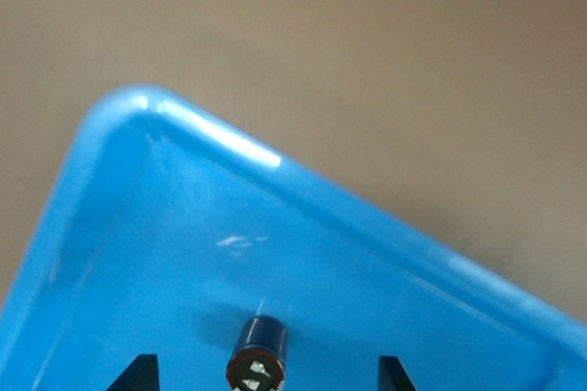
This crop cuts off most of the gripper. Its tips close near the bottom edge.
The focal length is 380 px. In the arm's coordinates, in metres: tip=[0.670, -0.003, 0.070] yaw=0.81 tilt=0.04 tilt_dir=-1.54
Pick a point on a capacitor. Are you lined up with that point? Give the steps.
Capacitor: pixel (255, 367)
Going straight down, the gripper lands at: (273, 347)
Gap right in the image ≈ -0.010 m
Gap up in the image ≈ -0.007 m
Image right, in the arm's axes = (cos(yaw), sin(yaw)) = (cos(0.81), sin(0.81)) = (0.689, 0.724)
Image up, in the arm's axes = (-sin(yaw), cos(yaw)) = (-0.724, 0.689)
Move = gap right × image right + gap up × image up = -0.010 × (0.689, 0.724) + (-0.007) × (-0.724, 0.689) = (-0.002, -0.012) m
Goal = tip + move = (0.670, -0.003) + (-0.002, -0.012) = (0.668, -0.015) m
Distance to move = √((-0.002)² + (-0.012)²) = 0.012 m
Lined up (within 0.02 m)? 0.012 < 0.02, so yes
